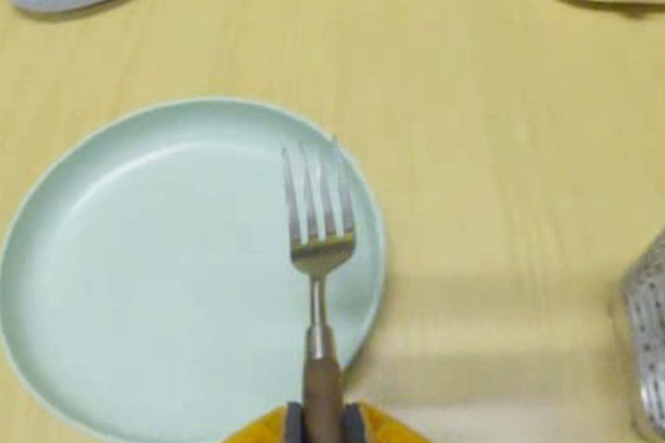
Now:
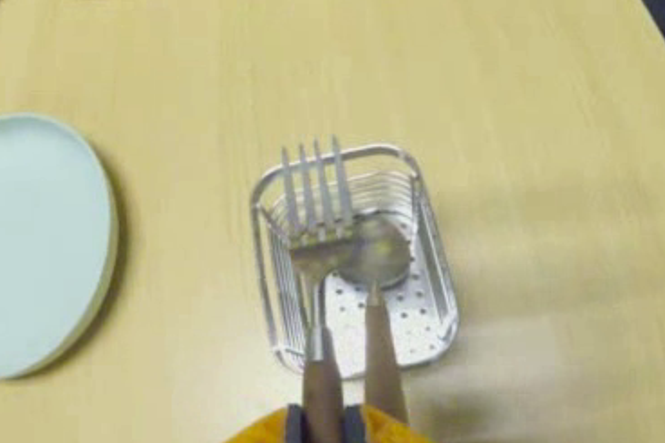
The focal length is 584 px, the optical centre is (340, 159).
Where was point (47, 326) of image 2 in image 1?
[243, 376]
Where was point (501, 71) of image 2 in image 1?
out of view
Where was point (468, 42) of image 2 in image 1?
out of view
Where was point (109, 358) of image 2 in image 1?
hidden
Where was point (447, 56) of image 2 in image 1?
out of view
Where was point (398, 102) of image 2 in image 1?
out of view
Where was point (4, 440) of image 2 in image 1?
out of view
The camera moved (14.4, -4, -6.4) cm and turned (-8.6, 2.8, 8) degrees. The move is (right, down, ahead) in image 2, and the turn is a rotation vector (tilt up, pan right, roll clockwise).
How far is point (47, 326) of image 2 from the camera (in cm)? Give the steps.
In image 1: (243, 376)
Lens distortion: too large to triangulate
Depth by eye ≈ 32.5 cm
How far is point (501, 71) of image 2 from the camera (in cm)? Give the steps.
In image 1: out of view, so can't triangulate
Depth by eye ≈ 36.8 cm
